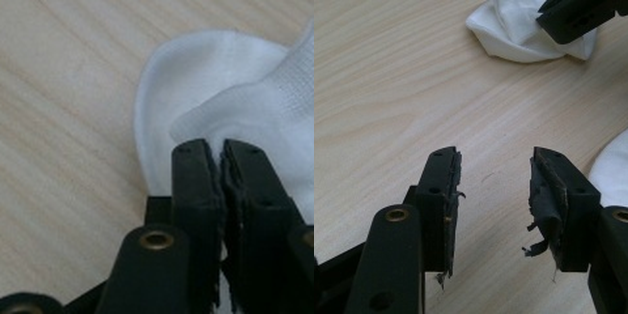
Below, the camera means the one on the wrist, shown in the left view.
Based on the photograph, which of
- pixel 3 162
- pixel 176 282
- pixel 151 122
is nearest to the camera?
pixel 176 282

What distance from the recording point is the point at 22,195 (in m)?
0.127

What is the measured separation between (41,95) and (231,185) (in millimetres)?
80

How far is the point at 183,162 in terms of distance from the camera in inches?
3.51

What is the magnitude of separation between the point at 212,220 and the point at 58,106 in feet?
0.261

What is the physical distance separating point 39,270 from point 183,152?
2.26 inches

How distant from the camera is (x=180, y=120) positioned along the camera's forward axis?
109 mm

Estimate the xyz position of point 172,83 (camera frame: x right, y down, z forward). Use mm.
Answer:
(5, -21, 121)

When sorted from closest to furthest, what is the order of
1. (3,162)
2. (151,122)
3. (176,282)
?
1. (176,282)
2. (151,122)
3. (3,162)

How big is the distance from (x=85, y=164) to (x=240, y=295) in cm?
6.9

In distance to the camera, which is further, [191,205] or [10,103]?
[10,103]

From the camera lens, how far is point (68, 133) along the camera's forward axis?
135 mm

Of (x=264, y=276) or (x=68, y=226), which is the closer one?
(x=264, y=276)

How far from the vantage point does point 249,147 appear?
0.094 meters

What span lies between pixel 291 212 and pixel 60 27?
0.110 metres

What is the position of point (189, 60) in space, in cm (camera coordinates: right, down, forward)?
(1.1, -3.0, 13.1)

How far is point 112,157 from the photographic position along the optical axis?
13.3 cm

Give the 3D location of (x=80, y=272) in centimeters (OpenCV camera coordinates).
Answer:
(-2.2, 3.3, 12.0)

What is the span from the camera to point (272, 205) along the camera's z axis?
0.073 meters

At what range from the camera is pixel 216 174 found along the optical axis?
9.1cm

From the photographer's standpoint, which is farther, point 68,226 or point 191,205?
point 68,226

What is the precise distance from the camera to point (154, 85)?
10.9 centimetres

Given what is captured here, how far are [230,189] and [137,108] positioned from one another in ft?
0.116
